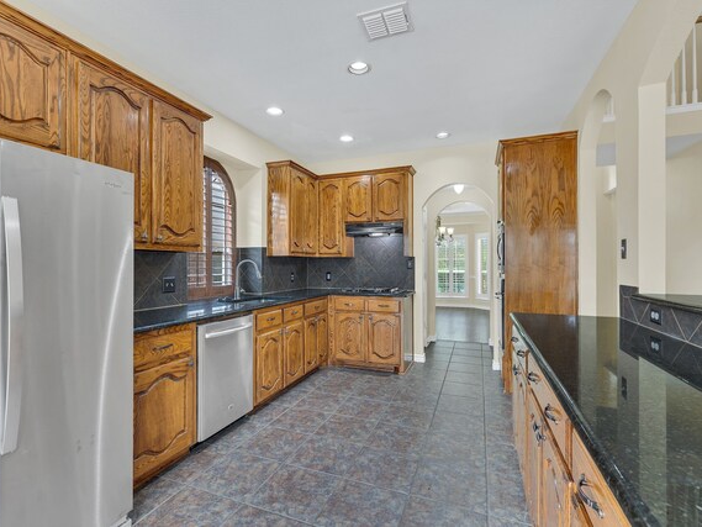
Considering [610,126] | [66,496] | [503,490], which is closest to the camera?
[66,496]

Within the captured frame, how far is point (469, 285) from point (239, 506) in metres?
8.93

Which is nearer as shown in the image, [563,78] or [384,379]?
[563,78]

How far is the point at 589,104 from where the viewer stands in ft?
8.75

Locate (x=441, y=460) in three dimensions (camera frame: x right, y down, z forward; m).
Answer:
(0.57, 1.25, 2.14)

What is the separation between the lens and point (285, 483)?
194 centimetres

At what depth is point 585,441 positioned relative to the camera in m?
0.73

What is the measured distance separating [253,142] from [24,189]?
8.80ft

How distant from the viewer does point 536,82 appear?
2.66 meters

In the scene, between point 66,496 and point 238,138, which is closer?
point 66,496

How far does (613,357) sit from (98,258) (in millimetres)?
2160

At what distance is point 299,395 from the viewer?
3210mm

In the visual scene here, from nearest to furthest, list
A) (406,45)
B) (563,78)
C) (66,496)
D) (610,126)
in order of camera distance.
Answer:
1. (66,496)
2. (406,45)
3. (563,78)
4. (610,126)

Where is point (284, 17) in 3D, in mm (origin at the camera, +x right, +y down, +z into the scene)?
(-382, -1416, 1957)

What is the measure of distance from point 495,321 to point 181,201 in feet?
12.5

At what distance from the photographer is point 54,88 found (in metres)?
1.66

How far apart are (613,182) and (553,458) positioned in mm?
4766

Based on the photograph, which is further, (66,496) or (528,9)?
(528,9)

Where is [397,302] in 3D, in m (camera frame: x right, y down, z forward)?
(0.53, 0.45, 3.80)

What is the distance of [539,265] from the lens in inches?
120

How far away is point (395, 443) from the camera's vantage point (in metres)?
2.34

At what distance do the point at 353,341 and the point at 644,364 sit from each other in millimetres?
2992

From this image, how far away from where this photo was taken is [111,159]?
1.93 meters
